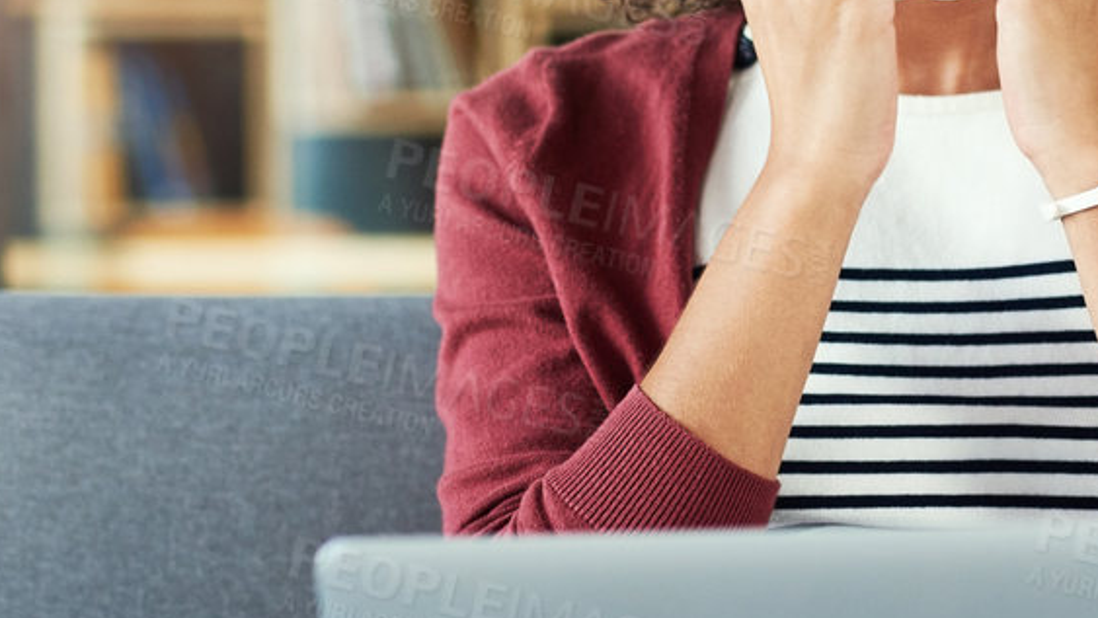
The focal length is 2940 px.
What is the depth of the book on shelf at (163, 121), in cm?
491.8
